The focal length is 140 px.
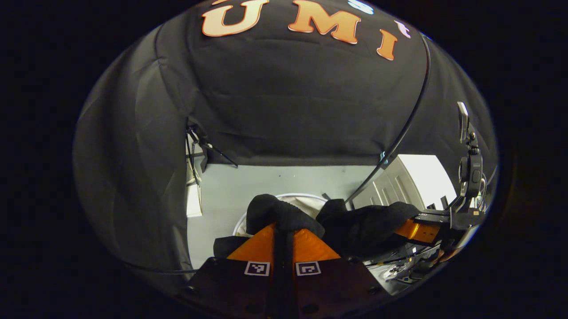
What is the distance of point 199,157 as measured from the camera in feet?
3.469

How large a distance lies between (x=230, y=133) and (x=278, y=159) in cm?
45.0

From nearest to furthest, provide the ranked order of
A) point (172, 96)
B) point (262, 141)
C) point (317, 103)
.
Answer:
point (172, 96)
point (317, 103)
point (262, 141)

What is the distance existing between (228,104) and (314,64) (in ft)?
1.768

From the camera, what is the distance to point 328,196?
3.608 feet

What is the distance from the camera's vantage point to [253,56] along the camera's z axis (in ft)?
1.631

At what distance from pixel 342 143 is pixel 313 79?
59.4 cm

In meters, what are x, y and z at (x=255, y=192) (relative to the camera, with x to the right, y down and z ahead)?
(-0.210, 0.268, 1.034)

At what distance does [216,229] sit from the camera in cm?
75.8

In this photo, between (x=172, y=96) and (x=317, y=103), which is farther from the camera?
(x=317, y=103)

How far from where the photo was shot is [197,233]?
2.281 ft

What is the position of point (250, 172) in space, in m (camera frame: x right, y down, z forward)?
(-0.279, 0.106, 1.153)

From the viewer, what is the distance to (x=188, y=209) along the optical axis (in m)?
0.780

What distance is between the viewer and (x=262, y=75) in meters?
0.594

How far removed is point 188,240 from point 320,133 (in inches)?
48.97

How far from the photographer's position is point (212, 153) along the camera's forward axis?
1068mm

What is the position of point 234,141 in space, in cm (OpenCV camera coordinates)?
(-35.9, -16.1, 98.6)

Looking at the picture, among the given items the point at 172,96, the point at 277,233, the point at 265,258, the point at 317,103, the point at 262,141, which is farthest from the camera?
the point at 262,141

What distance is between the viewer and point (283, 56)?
50.8cm

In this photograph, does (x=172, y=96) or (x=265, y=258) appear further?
(x=172, y=96)

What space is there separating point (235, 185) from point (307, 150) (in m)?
0.639

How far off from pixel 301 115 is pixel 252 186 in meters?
0.687
